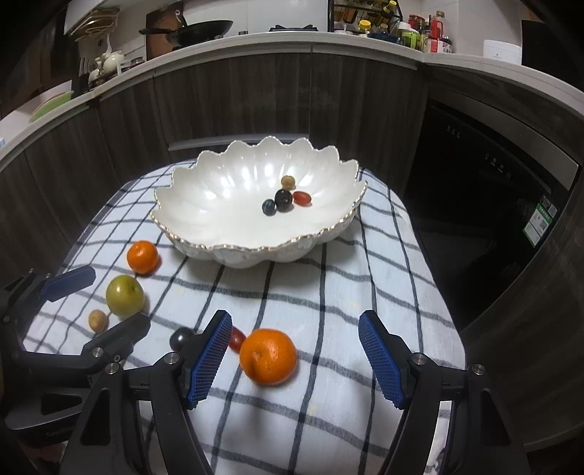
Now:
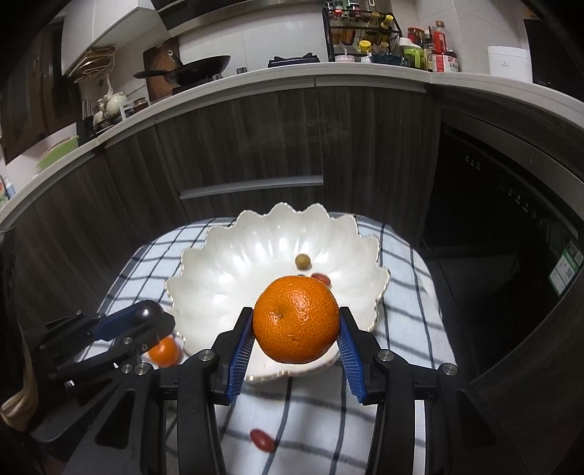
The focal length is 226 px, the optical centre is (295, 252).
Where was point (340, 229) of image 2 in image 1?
[324, 157]
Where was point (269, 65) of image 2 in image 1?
[270, 31]
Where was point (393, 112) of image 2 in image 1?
[382, 83]
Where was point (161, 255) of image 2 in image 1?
[150, 185]
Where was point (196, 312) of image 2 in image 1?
[180, 220]
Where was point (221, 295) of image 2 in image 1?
[206, 210]
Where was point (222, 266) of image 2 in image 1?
[208, 186]
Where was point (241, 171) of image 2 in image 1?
[231, 125]
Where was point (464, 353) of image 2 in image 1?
hidden
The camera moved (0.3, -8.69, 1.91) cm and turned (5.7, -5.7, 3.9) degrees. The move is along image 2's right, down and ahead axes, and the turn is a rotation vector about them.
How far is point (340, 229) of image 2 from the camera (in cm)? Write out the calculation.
Match in image 1: (324, 157)
Lens distortion: too large to triangulate
Estimated depth ≈ 33.0 cm
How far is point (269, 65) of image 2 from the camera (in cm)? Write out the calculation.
Match in image 1: (270, 31)
Lens distortion: too large to triangulate
Estimated depth ≈ 63.1 cm
